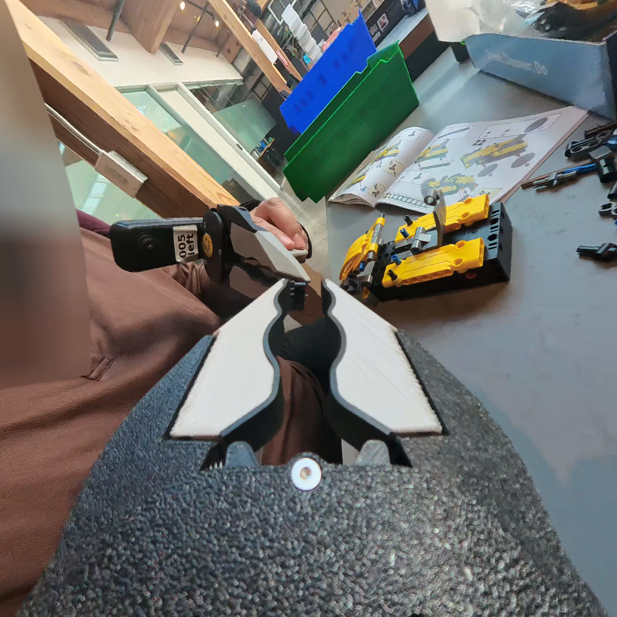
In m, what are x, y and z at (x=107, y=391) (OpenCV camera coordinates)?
(-0.182, 0.075, 0.234)

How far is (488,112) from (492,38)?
7.2cm

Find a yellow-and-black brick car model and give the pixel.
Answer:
(434,247)

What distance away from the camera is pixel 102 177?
294.7 centimetres

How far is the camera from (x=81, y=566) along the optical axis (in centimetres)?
4.3

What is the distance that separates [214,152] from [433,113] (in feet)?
15.222

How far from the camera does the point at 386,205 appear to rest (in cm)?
35.9

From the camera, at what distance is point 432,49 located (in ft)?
1.873

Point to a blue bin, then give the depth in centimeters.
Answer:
(327, 73), 68.7 centimeters

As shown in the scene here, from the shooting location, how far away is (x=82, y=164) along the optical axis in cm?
284.2

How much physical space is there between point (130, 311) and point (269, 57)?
211.50 inches

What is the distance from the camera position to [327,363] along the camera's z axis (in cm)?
45.4

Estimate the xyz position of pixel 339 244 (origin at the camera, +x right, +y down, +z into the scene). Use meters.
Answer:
(0.048, -0.097, 0.393)

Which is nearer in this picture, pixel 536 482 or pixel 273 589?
pixel 273 589

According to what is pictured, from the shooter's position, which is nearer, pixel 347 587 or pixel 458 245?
pixel 347 587

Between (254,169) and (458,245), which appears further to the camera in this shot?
(254,169)

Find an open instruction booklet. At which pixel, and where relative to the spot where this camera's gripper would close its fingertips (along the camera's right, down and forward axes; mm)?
(451, 156), offset (165, -161, 147)

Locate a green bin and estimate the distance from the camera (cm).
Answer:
(350, 133), 50.4 cm

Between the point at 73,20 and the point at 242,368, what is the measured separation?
17.728ft

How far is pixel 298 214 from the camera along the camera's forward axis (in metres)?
3.383

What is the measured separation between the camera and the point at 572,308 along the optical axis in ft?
0.471

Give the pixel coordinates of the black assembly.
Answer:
[297, 295]
